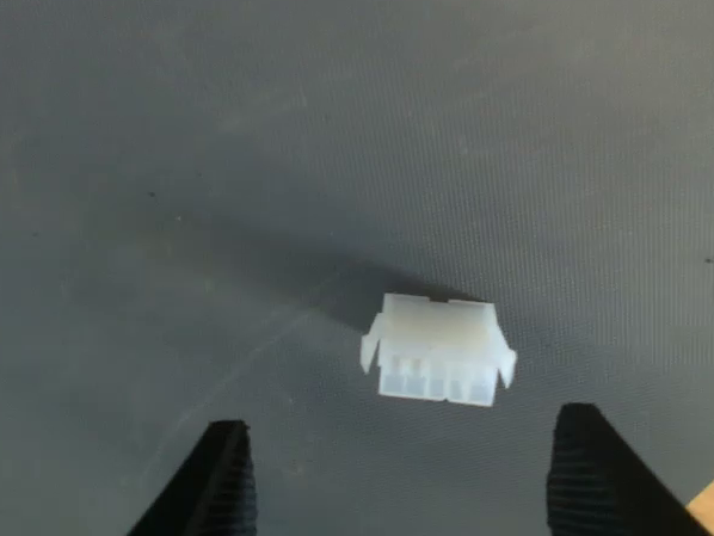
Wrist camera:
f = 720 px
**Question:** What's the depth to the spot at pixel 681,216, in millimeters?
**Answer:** about 149 mm

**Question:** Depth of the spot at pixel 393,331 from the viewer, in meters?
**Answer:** about 0.147 m

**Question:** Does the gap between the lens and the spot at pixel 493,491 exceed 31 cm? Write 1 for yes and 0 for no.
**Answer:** 0

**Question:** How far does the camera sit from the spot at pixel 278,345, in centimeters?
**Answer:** about 17.0 cm

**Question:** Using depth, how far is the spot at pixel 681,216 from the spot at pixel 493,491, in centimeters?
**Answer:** about 8.0 cm

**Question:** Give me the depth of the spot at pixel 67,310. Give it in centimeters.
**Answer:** about 17.2 cm

